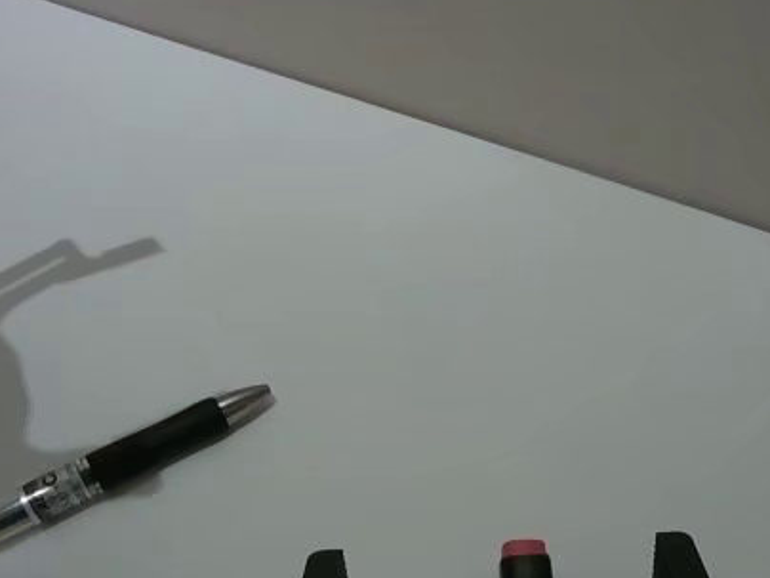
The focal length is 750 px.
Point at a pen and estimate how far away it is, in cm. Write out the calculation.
Location: (65, 489)
Edge pixels: (60, 467), (80, 510)
Size in the image = √((80 − 60)² + (510 − 467)²) = 47 px
Actual size ≈ 1.4 cm
Depth = focal length × actual size / size in the image = 750 × 1.4 / 47 = 22.3 cm
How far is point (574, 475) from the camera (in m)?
0.24
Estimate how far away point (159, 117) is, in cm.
34.3
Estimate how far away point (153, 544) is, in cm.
21.0
